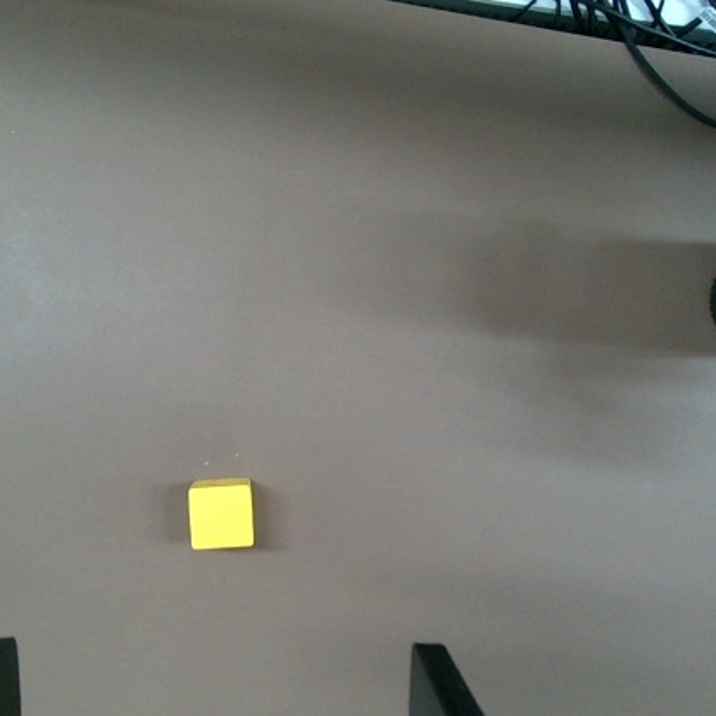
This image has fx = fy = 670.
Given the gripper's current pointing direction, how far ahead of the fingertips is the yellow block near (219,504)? 35.9 centimeters
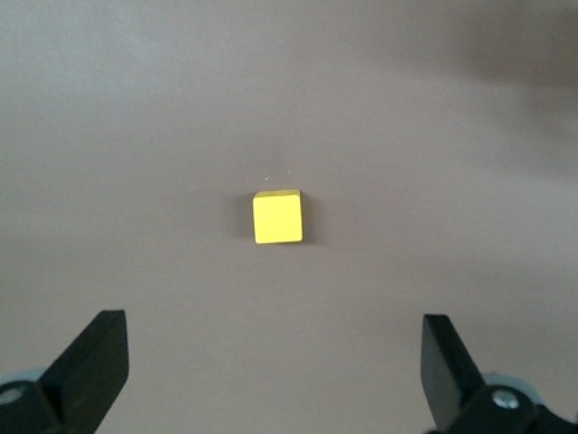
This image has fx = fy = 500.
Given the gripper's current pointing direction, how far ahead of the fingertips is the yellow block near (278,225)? 35.7 centimeters
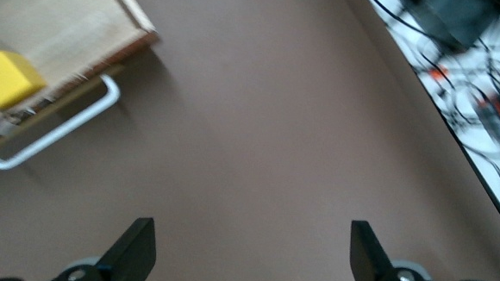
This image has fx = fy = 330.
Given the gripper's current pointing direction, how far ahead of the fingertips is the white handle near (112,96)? 30.1 centimeters
